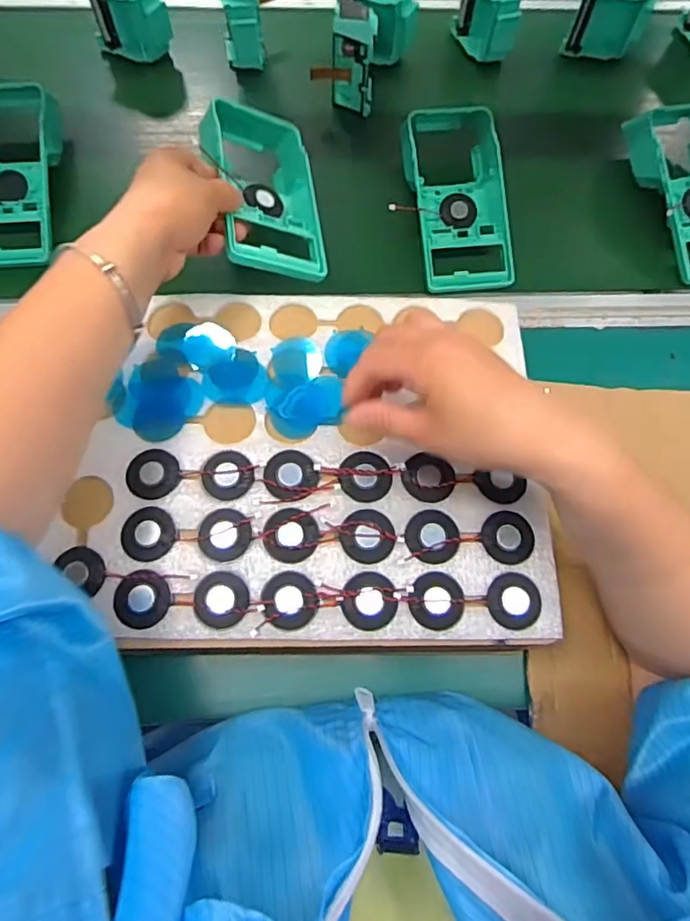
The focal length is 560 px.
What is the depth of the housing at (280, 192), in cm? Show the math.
Endpoints: (241, 105), (285, 276)
Real span ≈ 14.8 cm
Apparent span = sqrt((285 - 241)^2 + (276 - 105)^2) = 177 px
Depth = focal length * real span / apparent span = 560 * 14.8 / 177 = 46.8 cm
